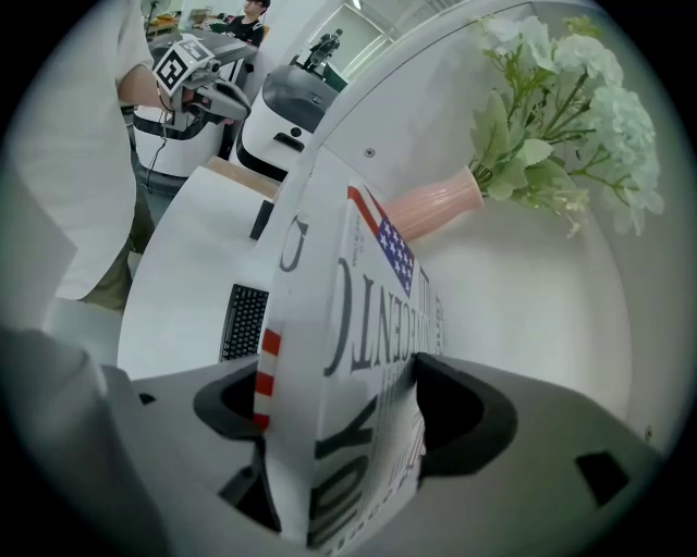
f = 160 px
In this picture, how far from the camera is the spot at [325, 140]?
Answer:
6.9 in or so.
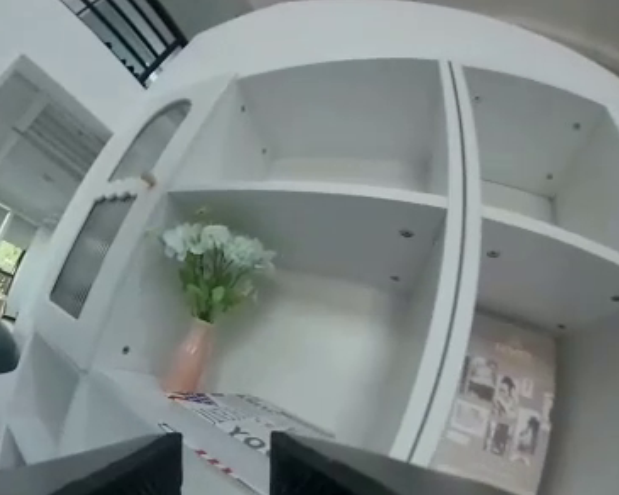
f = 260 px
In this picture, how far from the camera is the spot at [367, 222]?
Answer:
12.8 in or so.
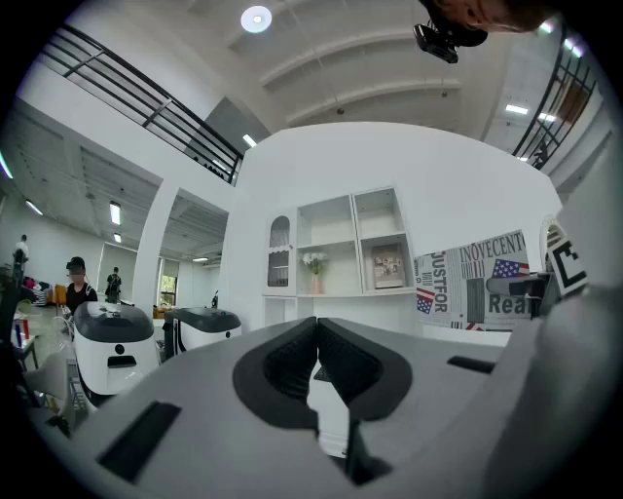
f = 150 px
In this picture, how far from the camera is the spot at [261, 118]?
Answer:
105.1 in or so.
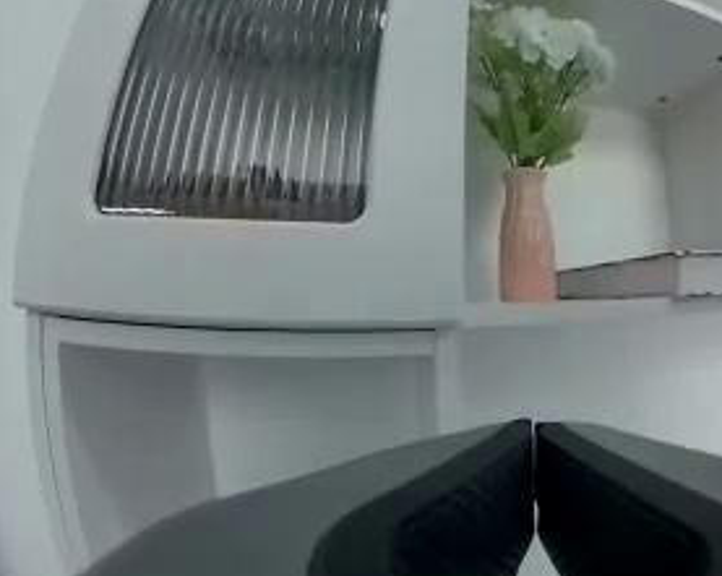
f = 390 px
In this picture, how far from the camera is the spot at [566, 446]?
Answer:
3.3 in or so.
